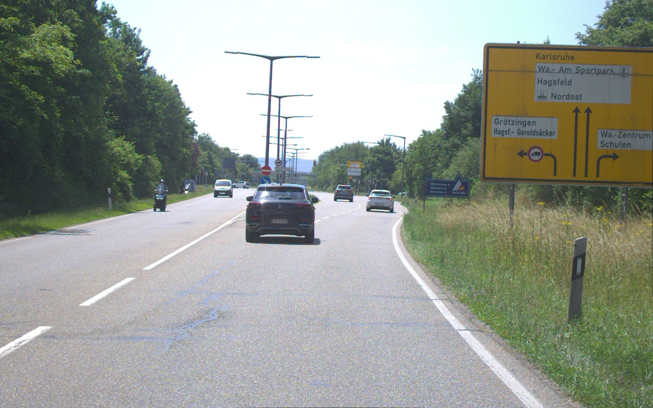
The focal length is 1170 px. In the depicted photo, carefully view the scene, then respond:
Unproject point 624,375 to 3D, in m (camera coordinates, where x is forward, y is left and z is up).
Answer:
(8.34, -2.15, -1.25)

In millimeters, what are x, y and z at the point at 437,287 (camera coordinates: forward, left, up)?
(17741, -1725, -1319)

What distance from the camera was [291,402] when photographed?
26.8ft

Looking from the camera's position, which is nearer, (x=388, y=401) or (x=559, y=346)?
(x=388, y=401)

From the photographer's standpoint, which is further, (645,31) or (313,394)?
(645,31)

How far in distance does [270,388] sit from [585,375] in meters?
2.41

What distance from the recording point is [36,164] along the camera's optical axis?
53.0 metres

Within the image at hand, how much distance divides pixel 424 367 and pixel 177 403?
2.50 metres

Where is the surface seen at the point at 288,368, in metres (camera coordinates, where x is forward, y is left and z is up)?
(9.65, 0.29, -1.39)

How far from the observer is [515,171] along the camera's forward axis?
26262mm

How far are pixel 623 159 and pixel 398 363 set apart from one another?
17.5 m

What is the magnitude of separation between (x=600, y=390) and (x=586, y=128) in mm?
18598

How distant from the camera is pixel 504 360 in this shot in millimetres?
10310

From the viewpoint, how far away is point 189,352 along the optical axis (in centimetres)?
1050

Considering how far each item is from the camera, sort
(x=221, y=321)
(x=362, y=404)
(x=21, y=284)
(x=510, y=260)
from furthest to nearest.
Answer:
(x=510, y=260)
(x=21, y=284)
(x=221, y=321)
(x=362, y=404)

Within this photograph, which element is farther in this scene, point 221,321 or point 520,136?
point 520,136

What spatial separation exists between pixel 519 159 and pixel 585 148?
59.0 inches

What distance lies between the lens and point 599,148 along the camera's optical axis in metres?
26.2

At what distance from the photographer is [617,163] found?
2618 centimetres

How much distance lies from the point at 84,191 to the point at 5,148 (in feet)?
34.0

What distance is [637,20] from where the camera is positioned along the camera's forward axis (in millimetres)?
73592

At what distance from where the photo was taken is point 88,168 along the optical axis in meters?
71.1

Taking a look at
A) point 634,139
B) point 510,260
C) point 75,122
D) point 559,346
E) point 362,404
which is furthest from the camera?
point 75,122
